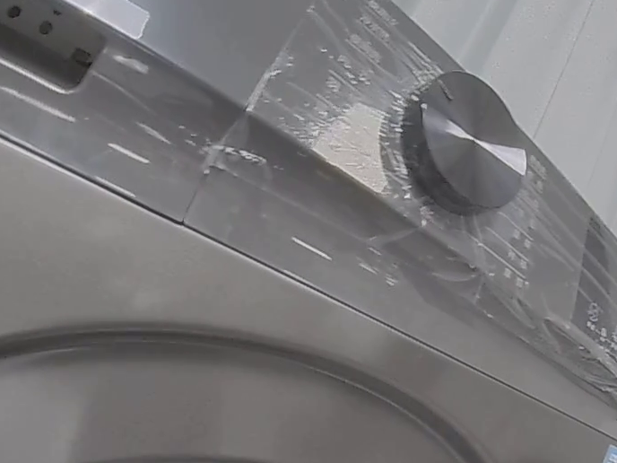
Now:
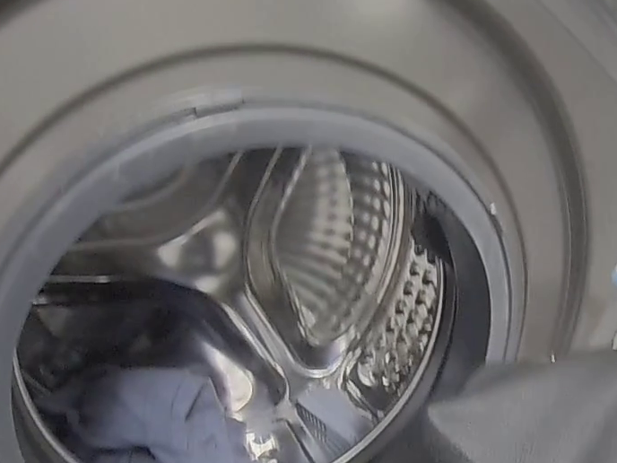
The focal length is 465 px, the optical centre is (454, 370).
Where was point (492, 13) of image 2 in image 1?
[386, 381]
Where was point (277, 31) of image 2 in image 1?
[131, 447]
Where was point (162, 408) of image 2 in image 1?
out of view
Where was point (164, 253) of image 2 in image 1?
out of view
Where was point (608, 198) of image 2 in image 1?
out of view
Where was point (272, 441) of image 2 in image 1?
out of view
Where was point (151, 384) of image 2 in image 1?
out of view
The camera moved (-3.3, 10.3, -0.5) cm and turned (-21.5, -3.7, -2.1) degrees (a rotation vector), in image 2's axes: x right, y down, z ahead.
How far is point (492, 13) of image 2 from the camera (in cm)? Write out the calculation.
Match in image 1: (386, 381)
Lens distortion: too large to triangulate
Depth ≈ 18.8 cm
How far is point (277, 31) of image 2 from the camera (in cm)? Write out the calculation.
Match in image 1: (131, 447)
Lens distortion: too large to triangulate
Depth ≈ 15.3 cm
